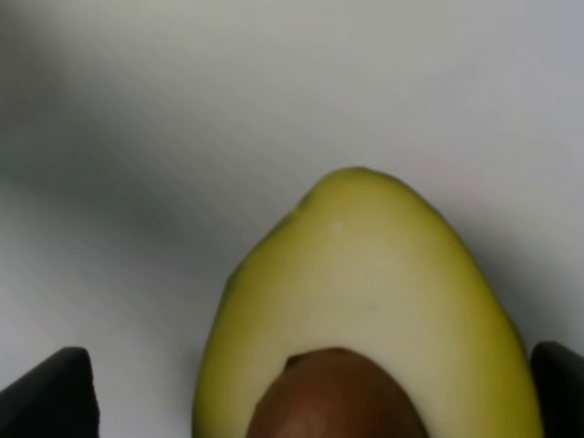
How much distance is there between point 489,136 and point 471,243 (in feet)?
0.087

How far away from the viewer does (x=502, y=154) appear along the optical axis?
129 millimetres

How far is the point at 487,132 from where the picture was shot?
128 mm

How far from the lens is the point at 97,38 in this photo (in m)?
0.133

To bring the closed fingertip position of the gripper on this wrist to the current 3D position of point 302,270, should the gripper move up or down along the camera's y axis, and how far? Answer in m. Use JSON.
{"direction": "up", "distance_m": 0.021}

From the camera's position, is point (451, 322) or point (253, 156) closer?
point (451, 322)

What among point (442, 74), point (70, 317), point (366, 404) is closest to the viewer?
point (366, 404)

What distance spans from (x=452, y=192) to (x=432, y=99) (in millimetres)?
23

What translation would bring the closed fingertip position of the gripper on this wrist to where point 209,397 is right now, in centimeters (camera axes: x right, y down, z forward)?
(-2.2, 0.7, 0.1)

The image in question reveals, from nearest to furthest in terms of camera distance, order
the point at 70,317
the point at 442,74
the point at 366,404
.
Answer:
the point at 366,404 → the point at 442,74 → the point at 70,317

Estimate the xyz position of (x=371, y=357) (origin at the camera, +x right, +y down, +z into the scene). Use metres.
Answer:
(0.016, 0.027, 0.111)

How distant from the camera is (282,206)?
0.458 ft

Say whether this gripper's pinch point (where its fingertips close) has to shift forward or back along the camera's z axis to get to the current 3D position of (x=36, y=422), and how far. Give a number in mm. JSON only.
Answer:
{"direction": "back", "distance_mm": 25}

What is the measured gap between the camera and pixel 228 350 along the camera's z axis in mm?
119

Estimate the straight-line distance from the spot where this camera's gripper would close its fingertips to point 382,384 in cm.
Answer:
1.8

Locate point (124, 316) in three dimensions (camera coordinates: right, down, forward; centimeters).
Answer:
(-4.7, 2.6, 15.6)

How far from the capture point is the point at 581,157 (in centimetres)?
12.7

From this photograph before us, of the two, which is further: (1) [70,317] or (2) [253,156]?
(1) [70,317]

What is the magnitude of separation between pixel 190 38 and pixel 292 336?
7.3cm

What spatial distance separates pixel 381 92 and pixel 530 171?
0.129ft

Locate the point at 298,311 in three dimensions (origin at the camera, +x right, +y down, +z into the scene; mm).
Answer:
(2, 18, 113)

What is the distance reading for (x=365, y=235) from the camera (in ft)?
0.365

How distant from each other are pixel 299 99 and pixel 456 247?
1.99 inches

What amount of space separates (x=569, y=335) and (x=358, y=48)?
89mm

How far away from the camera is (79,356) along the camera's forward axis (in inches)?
4.36

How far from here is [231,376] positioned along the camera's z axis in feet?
0.385

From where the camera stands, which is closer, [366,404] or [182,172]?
[366,404]
